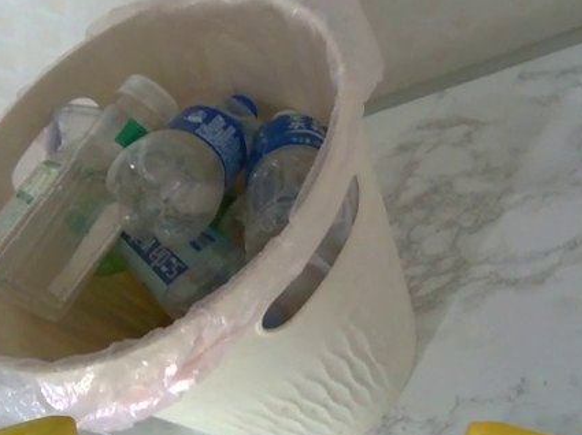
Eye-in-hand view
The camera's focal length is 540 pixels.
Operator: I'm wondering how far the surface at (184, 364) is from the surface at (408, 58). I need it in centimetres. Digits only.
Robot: 52.2
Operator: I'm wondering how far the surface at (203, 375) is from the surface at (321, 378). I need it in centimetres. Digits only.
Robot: 11.3
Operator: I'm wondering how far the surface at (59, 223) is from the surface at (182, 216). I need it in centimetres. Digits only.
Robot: 7.9
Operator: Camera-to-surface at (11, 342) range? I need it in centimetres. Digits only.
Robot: 30.3
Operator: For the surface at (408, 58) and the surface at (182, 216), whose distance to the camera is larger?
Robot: surface at (408, 58)
